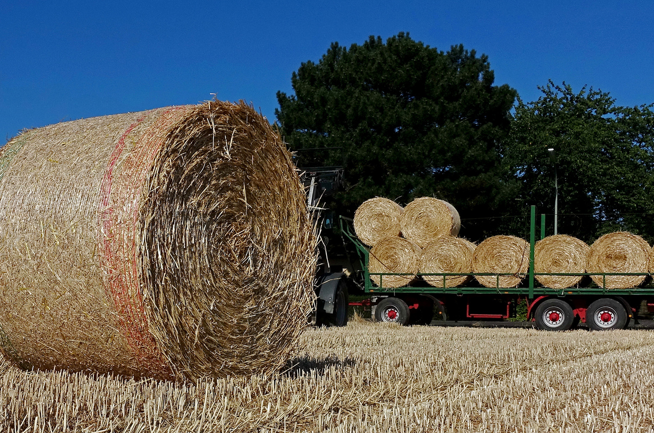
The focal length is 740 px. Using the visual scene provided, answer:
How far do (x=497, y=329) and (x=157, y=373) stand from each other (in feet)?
33.1

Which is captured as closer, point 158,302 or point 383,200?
point 158,302

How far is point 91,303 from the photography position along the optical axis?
18.2ft

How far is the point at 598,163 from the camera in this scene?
28.3 m

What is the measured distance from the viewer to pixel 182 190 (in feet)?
19.7

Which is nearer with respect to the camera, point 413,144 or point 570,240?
point 570,240

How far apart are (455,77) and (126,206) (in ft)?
74.1

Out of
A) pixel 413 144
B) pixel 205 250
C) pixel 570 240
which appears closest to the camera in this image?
pixel 205 250

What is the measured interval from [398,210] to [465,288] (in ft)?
8.00

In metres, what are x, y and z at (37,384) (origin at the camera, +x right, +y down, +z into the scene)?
(-2.13, 1.24, 5.48)

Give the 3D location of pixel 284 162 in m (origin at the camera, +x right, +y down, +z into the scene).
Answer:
(-0.41, -0.52, 7.12)

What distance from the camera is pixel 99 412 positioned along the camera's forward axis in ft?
15.6

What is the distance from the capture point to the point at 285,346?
6.95m

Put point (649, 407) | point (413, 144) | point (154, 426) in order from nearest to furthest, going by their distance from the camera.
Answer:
1. point (154, 426)
2. point (649, 407)
3. point (413, 144)

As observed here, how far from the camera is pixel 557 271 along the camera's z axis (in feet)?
51.1

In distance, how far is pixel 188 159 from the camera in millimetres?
6066

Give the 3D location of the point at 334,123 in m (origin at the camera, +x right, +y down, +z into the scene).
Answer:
(0.26, -3.31, 26.50)

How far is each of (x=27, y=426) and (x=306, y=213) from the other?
356 centimetres

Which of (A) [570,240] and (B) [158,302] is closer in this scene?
(B) [158,302]

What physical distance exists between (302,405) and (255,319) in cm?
170

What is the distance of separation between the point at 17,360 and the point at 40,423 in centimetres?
224

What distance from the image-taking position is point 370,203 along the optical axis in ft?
57.1

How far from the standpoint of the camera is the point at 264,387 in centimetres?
604
